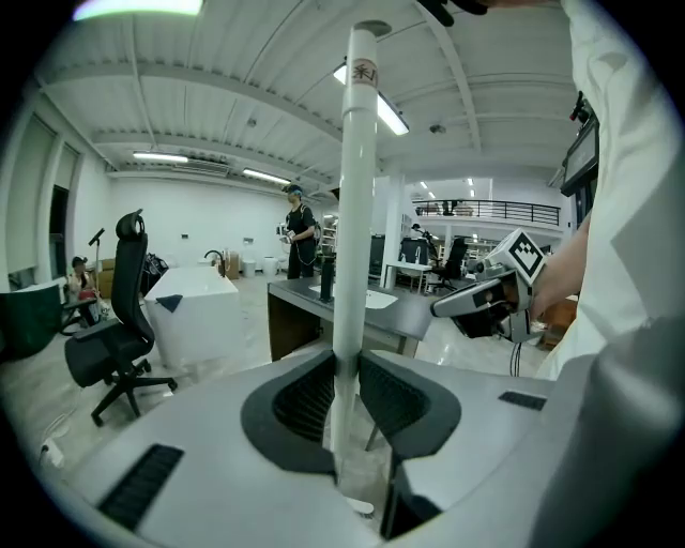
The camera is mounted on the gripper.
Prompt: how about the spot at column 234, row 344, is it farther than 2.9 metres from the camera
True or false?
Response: False

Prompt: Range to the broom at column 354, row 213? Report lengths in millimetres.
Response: It's roughly 93 millimetres from the lens.

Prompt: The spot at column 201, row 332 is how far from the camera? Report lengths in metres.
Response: Somewhere near 0.97 metres.

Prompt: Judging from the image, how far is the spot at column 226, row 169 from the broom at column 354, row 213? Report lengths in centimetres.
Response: Approximately 458 centimetres.

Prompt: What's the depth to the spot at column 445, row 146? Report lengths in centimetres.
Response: That's 201 centimetres.

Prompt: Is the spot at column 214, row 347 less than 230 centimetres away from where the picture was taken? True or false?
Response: True

